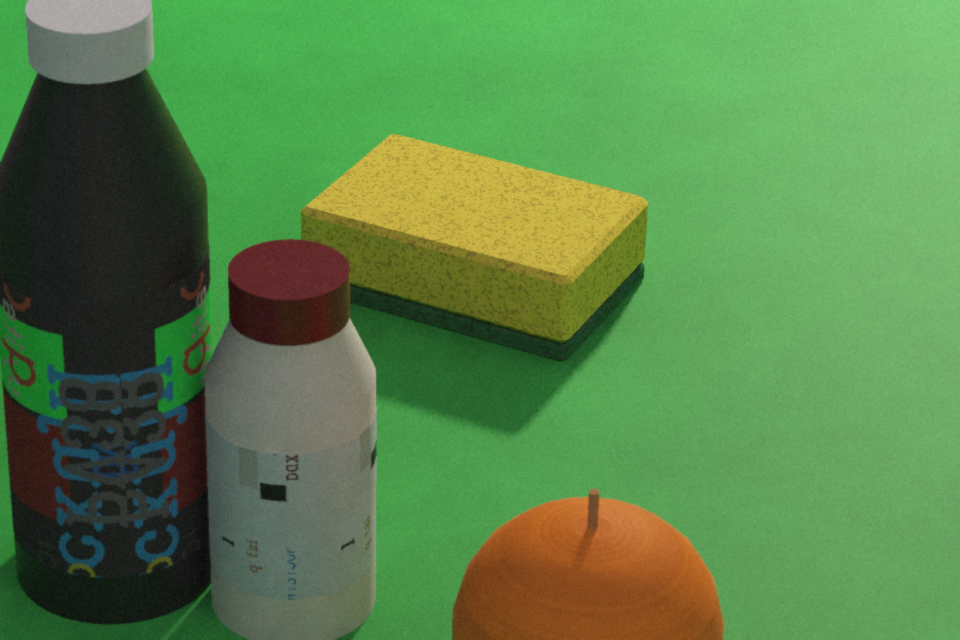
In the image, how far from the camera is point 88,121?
69.8 cm

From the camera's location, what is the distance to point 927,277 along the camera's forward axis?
923 millimetres

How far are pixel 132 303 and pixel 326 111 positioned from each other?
0.310 metres

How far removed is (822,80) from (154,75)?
23.6 centimetres

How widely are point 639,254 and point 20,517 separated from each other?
0.237 meters

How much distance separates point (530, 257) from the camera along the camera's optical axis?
87.0cm

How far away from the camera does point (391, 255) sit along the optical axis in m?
0.885

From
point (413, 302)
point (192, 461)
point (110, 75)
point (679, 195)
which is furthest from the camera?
point (679, 195)

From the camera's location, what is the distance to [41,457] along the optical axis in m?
0.738

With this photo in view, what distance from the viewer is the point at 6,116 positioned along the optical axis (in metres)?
1.006

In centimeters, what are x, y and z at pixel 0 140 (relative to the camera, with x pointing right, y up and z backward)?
(-16.2, 6.1, -99.0)

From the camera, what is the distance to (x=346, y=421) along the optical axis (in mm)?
725

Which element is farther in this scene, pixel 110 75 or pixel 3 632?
pixel 3 632

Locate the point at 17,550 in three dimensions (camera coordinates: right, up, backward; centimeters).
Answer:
(-12.1, -6.0, -76.8)

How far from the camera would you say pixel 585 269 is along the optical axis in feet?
2.851

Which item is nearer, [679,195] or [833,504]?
[833,504]

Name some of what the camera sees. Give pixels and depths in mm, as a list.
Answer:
- bottle [104,325]: 714 mm

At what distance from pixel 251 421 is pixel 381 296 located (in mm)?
180
